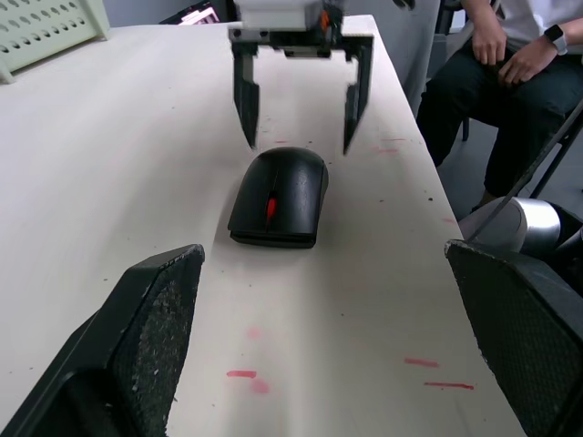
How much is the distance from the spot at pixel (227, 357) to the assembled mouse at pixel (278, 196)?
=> roughly 10.5cm
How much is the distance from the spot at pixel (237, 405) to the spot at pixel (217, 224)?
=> roughly 13.1cm
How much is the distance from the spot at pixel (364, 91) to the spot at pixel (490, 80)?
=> roughly 86.9cm
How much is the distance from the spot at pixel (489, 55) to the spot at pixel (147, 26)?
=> roughly 84.4cm
